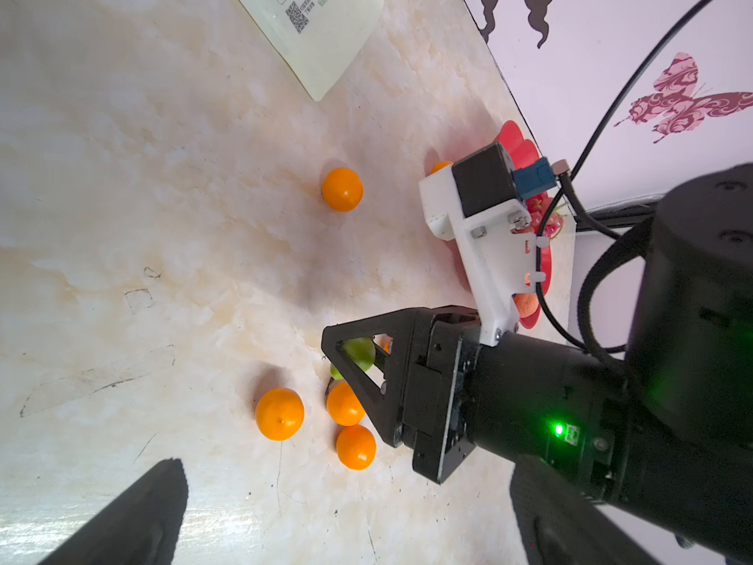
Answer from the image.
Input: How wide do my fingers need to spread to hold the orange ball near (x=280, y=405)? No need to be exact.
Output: 3 cm
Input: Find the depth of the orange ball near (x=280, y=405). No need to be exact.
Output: 23 cm
